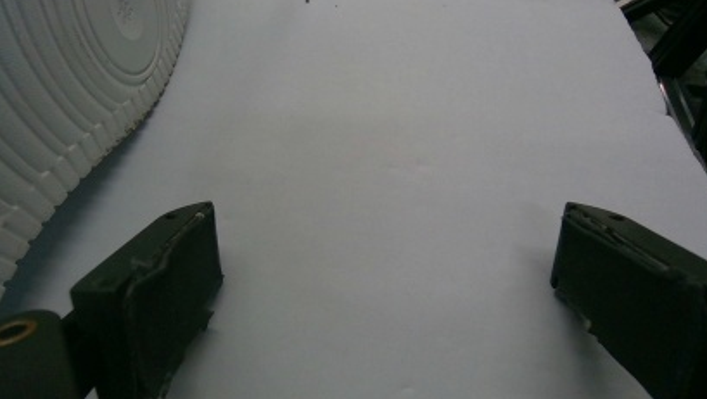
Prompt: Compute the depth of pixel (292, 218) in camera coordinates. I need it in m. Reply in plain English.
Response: Roughly 0.112 metres.

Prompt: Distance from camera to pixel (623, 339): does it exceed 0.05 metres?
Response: Yes

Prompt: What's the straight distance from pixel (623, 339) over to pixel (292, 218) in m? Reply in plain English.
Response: Best guess: 0.083 metres.

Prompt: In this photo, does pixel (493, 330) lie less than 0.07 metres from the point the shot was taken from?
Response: No

